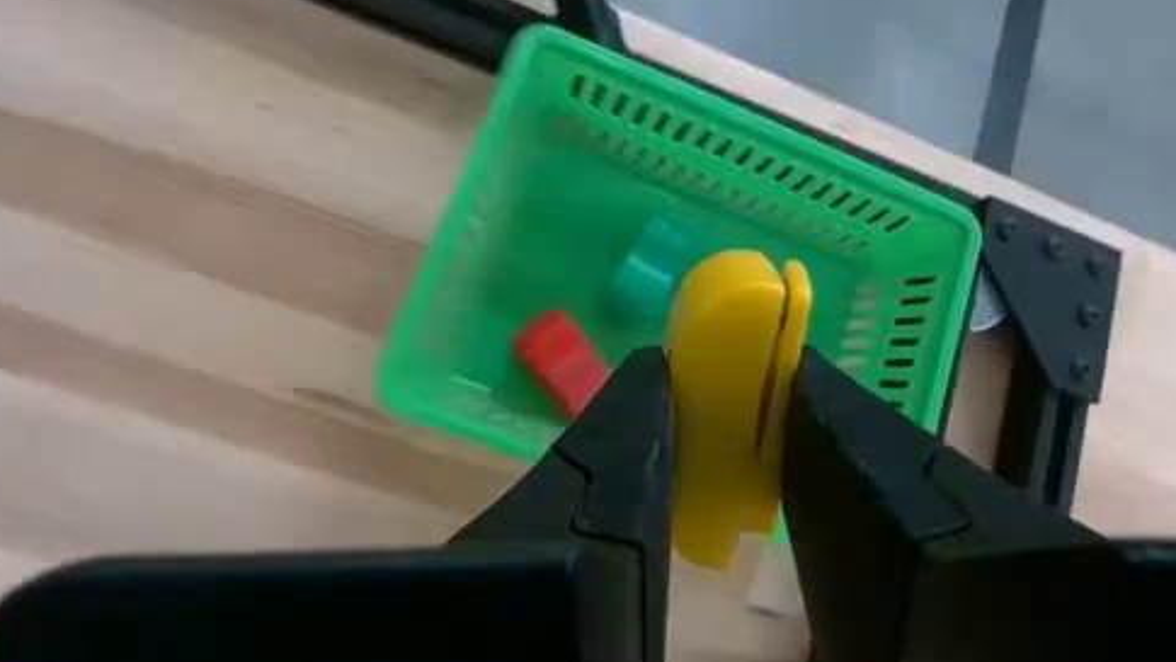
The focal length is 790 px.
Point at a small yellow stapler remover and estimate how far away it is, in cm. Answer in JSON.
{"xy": [731, 360], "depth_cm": 10.1}
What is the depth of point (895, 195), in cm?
24.0
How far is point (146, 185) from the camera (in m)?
0.24
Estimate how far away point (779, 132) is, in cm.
23.2
